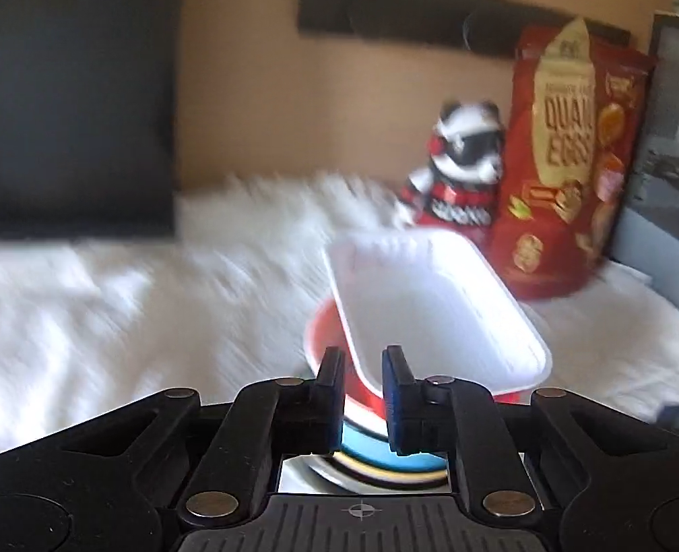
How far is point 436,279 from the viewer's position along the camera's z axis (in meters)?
0.394

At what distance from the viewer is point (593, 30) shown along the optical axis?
60.8cm

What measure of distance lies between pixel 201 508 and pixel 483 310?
31.2 cm

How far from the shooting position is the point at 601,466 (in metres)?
0.065

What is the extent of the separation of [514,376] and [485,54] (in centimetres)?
48.7

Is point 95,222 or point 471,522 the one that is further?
point 95,222

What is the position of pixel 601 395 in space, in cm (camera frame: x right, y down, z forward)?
(28.4, 13.6, 48.8)

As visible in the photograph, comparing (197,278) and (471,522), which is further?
(197,278)

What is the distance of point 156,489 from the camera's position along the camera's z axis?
0.072 m

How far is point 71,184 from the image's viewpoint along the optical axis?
1.590 feet

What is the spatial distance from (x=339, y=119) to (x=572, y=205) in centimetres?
32.1

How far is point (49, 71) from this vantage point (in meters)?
0.431

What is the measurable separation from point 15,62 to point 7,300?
251 millimetres

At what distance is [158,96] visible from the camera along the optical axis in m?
0.469

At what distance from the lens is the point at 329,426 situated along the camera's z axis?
0.347 ft

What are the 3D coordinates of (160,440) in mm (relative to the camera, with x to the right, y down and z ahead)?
(-30, 28, 78)

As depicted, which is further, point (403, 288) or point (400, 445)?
point (403, 288)
